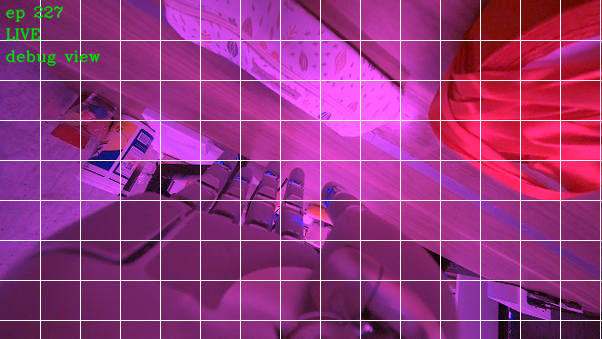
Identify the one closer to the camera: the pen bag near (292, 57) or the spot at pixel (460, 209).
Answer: the pen bag near (292, 57)
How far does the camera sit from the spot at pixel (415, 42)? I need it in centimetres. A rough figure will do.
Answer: 15 centimeters
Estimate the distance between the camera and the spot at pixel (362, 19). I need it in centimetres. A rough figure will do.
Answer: 14 centimeters
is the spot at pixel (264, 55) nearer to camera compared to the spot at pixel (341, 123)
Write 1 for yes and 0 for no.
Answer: 1
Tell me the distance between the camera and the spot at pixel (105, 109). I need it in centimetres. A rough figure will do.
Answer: 60 centimeters
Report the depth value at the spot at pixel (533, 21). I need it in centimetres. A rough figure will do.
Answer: 8 centimeters
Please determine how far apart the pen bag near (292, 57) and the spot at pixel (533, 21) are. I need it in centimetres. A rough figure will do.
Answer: 14 centimeters
